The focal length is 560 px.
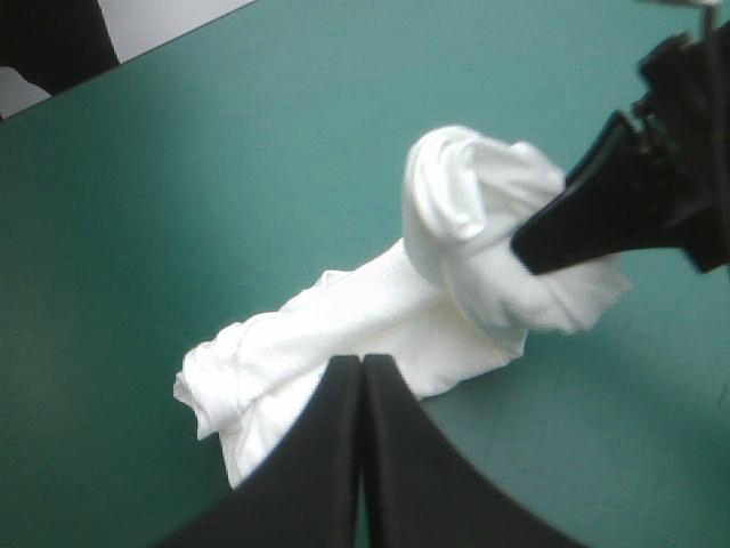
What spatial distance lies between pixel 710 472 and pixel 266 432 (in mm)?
304

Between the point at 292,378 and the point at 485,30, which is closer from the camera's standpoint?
the point at 292,378

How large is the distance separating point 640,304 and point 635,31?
0.834ft

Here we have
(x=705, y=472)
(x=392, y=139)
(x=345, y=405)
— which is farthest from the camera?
(x=392, y=139)

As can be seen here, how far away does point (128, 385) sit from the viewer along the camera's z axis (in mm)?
434

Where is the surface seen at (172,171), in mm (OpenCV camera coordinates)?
(-164, -65, 495)

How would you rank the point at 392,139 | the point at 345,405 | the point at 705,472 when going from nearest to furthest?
the point at 345,405
the point at 705,472
the point at 392,139

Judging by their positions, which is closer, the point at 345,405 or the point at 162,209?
the point at 345,405

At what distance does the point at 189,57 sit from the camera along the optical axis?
1.757 feet

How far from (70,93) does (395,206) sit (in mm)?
324

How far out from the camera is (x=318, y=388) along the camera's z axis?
10.0 centimetres

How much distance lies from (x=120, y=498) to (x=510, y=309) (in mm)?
310

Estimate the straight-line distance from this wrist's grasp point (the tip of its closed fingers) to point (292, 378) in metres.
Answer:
0.290

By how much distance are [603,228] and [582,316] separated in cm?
5.7

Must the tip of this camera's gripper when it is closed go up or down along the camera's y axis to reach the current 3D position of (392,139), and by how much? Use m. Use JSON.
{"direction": "up", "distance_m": 0.124}

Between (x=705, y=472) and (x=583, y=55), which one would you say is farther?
(x=583, y=55)

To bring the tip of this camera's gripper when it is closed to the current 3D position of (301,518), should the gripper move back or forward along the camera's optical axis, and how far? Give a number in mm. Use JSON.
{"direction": "back", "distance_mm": 57}

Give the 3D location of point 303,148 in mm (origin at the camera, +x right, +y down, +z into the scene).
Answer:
(-50, -85, 495)

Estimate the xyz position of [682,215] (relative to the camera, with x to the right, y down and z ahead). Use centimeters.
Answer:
(13.3, -1.3, 23.5)

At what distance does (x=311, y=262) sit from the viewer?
0.459 metres

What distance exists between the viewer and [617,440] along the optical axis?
40.0 cm

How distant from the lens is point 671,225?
0.786 feet

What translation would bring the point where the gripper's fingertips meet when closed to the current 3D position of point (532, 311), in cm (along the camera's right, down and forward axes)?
(8.7, 0.2, 17.4)

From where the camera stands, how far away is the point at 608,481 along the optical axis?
39.1cm

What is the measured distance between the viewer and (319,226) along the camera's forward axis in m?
0.469

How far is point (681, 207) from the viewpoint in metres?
0.237

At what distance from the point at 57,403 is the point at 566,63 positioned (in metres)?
0.507
